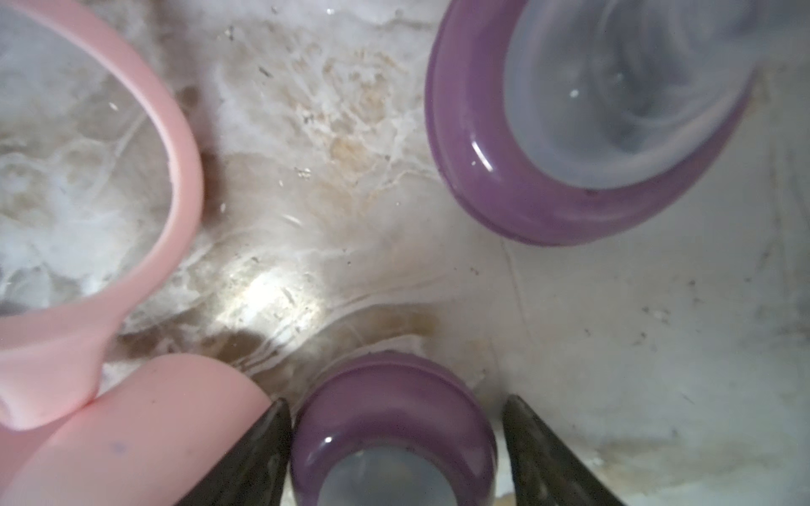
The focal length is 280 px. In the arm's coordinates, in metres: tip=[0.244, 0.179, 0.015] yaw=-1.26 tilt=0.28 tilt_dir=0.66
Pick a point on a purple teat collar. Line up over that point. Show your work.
Purple teat collar: at (395, 387)
Going straight down, the gripper lands at: (401, 413)
Gap right in the image ≈ 0.000 m
Gap up in the image ≈ 0.019 m
Image right, in the arm's axes = (cos(yaw), sin(yaw)) = (cos(-1.26), sin(-1.26)) = (0.306, -0.952)
Image up, in the arm's axes = (-sin(yaw), cos(yaw)) = (0.952, 0.306)
Move = gap right × image right + gap up × image up = 0.000 × (0.306, -0.952) + 0.019 × (0.952, 0.306) = (0.018, 0.006) m
Target = tip + move = (0.244, 0.179) + (0.018, 0.006) = (0.262, 0.185) m
Length of the move = √(0.018² + 0.006²) = 0.019 m
Lined up already (within 0.02 m)? 0.019 < 0.02, so yes
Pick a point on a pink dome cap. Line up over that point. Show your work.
Pink dome cap: at (145, 428)
Going straight down, the gripper lands at: (401, 413)
Gap right in the image ≈ -0.066 m
Gap up in the image ≈ 0.010 m (measured in the arm's xy plane; from this camera angle, the point appears below the landing spot)
Image right, in the arm's axes = (cos(yaw), sin(yaw)) = (cos(-1.26), sin(-1.26)) = (0.306, -0.952)
Image up, in the arm's axes = (-sin(yaw), cos(yaw)) = (0.952, 0.306)
Move = gap right × image right + gap up × image up = -0.066 × (0.306, -0.952) + 0.010 × (0.952, 0.306) = (-0.011, 0.066) m
Target = tip + move = (0.244, 0.179) + (-0.011, 0.066) = (0.233, 0.245) m
Length of the move = √((-0.011)² + 0.066²) = 0.067 m
Lined up already (within 0.02 m)? 0.067 ≥ 0.02, so no
